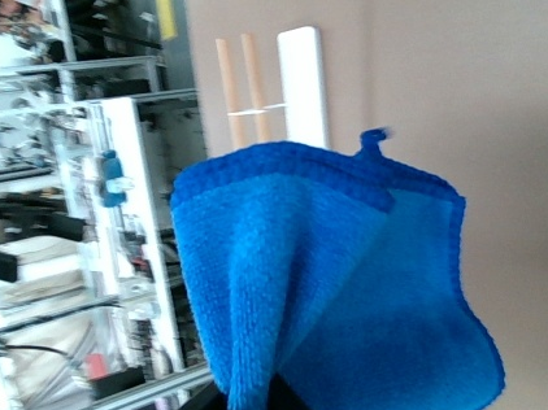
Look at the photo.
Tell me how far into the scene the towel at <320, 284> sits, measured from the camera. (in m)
Close to 0.135 m.

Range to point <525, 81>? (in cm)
Depth: 49.6 cm.

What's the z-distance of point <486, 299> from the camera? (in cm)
Approximately 60.1 cm.

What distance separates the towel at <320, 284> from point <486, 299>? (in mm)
534 mm or so.

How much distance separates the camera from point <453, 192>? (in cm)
That's 15.9 cm.

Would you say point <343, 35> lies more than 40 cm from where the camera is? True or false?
true

